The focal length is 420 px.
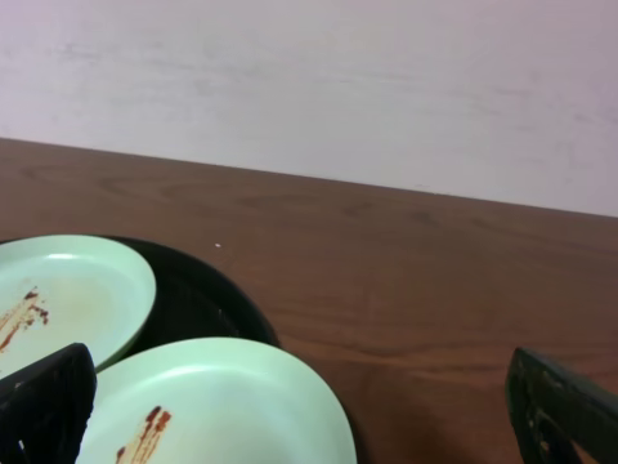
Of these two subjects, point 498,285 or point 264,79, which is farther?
point 264,79

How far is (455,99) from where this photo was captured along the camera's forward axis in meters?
0.548

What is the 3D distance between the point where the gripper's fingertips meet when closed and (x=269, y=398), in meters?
0.168

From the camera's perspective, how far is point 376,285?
1.326ft

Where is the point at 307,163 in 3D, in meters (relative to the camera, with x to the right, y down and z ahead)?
(-0.003, -0.100, 0.609)

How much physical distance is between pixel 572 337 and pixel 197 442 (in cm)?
32.1

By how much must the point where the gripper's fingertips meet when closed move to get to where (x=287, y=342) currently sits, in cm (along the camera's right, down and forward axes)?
(-1.3, 5.2, 23.4)

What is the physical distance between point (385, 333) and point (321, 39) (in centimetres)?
37.5

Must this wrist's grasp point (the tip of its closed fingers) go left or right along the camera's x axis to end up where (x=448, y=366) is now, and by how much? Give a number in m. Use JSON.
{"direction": "right", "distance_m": 0.110}

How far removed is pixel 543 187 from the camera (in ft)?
1.948

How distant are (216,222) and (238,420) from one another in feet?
0.888

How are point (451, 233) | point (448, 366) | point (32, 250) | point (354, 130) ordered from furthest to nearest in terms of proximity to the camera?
point (354, 130) → point (451, 233) → point (32, 250) → point (448, 366)

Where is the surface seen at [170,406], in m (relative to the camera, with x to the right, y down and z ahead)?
(-0.083, 0.105, 0.247)

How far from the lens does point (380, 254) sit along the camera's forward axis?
45.0 centimetres

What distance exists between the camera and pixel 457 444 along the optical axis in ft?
0.877

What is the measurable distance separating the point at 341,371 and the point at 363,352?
0.091 feet

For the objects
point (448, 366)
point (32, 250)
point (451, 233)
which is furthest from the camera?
point (451, 233)

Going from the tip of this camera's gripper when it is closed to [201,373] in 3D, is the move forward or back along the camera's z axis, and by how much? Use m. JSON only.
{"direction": "forward", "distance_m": 0.171}

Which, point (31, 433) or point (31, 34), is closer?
point (31, 433)

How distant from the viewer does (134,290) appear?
33.8cm

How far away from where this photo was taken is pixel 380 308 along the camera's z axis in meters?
0.375

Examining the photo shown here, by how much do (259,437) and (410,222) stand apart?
1.150 feet

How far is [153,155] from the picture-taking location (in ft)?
2.062

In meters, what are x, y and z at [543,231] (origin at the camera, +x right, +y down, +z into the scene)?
(0.296, -0.001, 0.534)

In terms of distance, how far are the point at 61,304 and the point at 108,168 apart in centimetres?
29.8

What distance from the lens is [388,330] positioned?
1.153 feet

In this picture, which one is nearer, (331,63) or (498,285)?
(498,285)
